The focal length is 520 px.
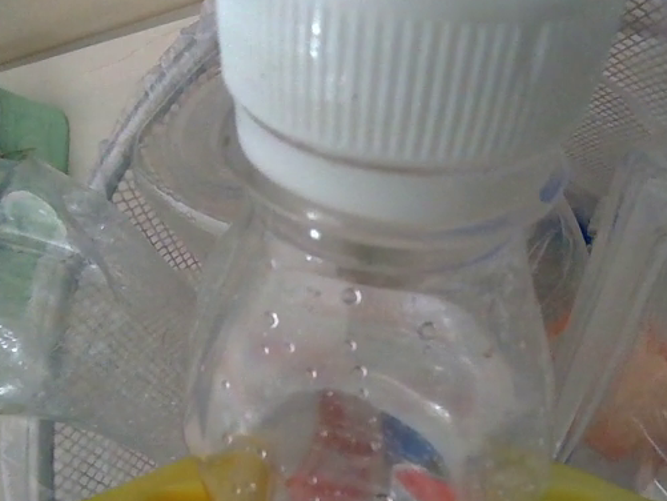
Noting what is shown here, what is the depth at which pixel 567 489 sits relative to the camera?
6.9 cm

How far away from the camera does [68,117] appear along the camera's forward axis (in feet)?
2.101

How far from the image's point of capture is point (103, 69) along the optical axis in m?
0.619

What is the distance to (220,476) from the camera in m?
0.068

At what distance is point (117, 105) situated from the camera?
1.974 ft

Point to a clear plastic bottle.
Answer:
[369,356]

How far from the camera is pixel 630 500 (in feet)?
0.213

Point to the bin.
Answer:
(169, 235)

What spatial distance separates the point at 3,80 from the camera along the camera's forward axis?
71.6 centimetres

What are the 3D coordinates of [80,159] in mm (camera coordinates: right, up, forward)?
(-289, 104, 621)

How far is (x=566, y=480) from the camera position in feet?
0.231

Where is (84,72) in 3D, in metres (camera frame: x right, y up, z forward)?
(-0.290, 0.207, 0.636)
